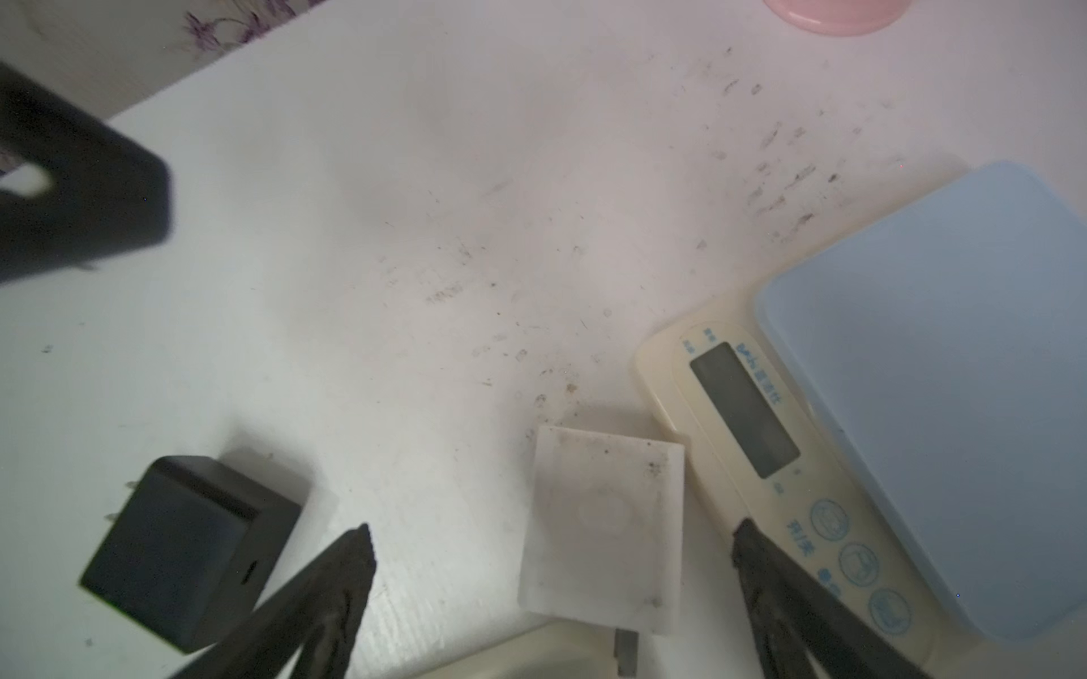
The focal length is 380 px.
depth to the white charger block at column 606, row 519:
0.133 metres.
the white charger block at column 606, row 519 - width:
0.053 metres.
